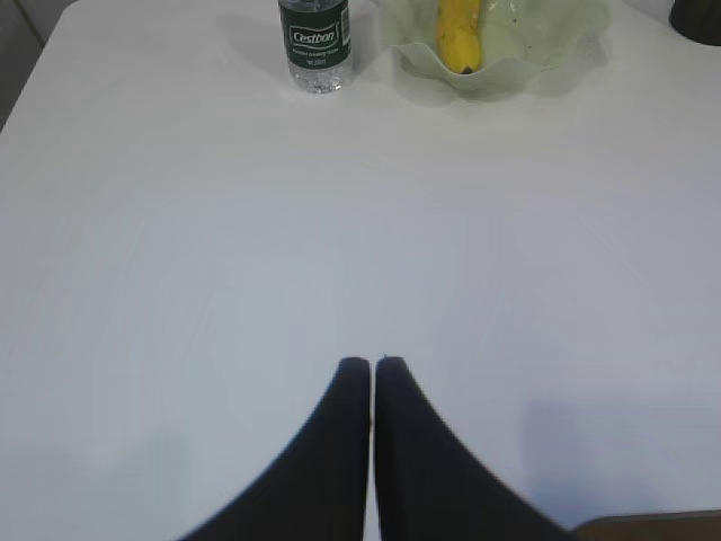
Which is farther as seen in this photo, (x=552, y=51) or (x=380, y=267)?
(x=552, y=51)

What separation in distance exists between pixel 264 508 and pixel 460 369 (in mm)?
293

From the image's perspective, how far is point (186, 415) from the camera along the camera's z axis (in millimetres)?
338

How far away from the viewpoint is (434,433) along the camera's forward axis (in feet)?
0.284

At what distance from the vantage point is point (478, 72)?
1.527ft

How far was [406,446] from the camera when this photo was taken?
8.3 cm

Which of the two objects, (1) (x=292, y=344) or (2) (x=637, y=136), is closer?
(1) (x=292, y=344)

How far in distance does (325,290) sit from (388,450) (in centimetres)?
30.0

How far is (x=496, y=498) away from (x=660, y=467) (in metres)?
0.295

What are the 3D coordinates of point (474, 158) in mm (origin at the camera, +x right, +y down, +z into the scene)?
(93, -78, 458)

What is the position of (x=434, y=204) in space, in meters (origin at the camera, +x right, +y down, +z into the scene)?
(0.056, -0.037, 0.430)

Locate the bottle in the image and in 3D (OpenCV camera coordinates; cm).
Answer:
(316, 40), at (-3.9, -18.2, 47.7)

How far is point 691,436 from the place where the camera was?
1.044 ft

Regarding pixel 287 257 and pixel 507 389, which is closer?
pixel 507 389

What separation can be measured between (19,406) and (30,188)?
193 millimetres

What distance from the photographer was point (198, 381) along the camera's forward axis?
351 millimetres

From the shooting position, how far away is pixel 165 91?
52.6 centimetres

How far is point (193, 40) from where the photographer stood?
22.62 inches
